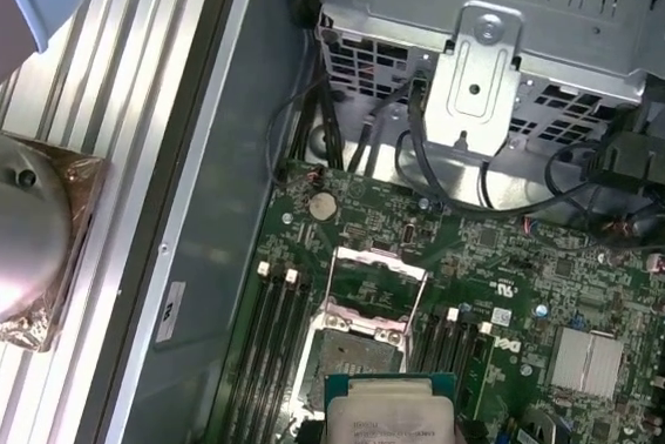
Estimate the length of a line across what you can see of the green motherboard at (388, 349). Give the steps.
Actual span ≈ 30.0 cm
Edges: (239, 311), (646, 415)
Apparent span = √((646 - 239)² + (415 - 311)²) = 420 px
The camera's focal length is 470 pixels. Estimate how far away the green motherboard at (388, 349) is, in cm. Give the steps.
Depth = focal length · actual span / apparent span = 470 · 30.0 / 420 = 33.6 cm
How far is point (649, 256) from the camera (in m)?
0.335
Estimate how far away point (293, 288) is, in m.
0.334
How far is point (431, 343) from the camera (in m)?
0.331
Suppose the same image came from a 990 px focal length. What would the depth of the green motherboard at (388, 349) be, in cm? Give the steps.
Depth = focal length · actual span / apparent span = 990 · 30.0 / 420 = 70.7 cm
